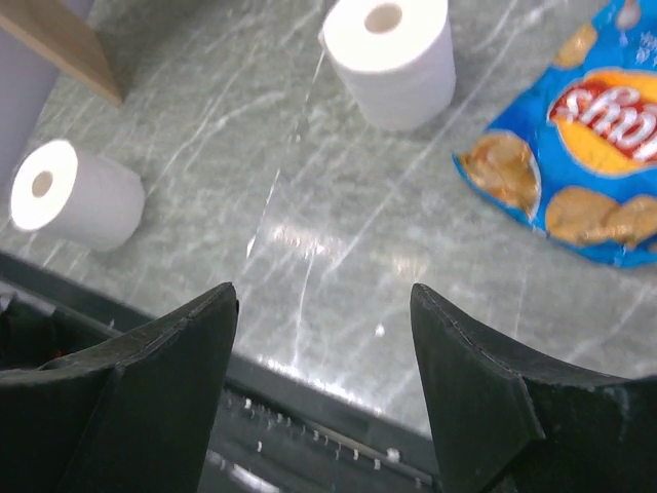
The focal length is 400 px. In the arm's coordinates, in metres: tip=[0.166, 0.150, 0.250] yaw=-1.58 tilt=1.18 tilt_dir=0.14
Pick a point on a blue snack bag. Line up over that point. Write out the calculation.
Blue snack bag: pixel (567, 158)
Spot straight below the gripper: (425, 335)
Error right in the picture: about 0.134 m
Error up in the picture: about 0.144 m
Picture right, in the arm's axes = (cos(yaw), sin(yaw)) = (cos(-1.58), sin(-1.58)) = (-0.009, -1.000)
Picture up, in the arm's axes = (-sin(yaw), cos(yaw)) = (1.000, -0.009)
Move = error right * picture right + error up * picture up = 0.134 * (-0.009, -1.000) + 0.144 * (1.000, -0.009) = (0.143, -0.135) m
New position = tip + move = (0.166, 0.150) + (0.143, -0.135) = (0.309, 0.015) m
Length of the move = sqrt(0.143^2 + (-0.135)^2) = 0.197 m
Lined up before moving (within 0.02 m)? 0.197 >= 0.02, so no
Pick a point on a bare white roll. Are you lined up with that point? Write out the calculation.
Bare white roll: pixel (80, 197)
Spot straight below the gripper: (425, 335)
Error right in the picture: about -0.365 m
Error up in the picture: about 0.155 m
Picture right, in the arm's axes = (cos(yaw), sin(yaw)) = (cos(-1.58), sin(-1.58)) = (-0.009, -1.000)
Picture up, in the arm's axes = (-sin(yaw), cos(yaw)) = (1.000, -0.009)
Move = error right * picture right + error up * picture up = -0.365 * (-0.009, -1.000) + 0.155 * (1.000, -0.009) = (0.158, 0.364) m
New position = tip + move = (0.166, 0.150) + (0.158, 0.364) = (0.324, 0.514) m
Length of the move = sqrt(0.158^2 + 0.364^2) = 0.397 m
Lined up (within 0.02 m)? 0.397 >= 0.02, so no
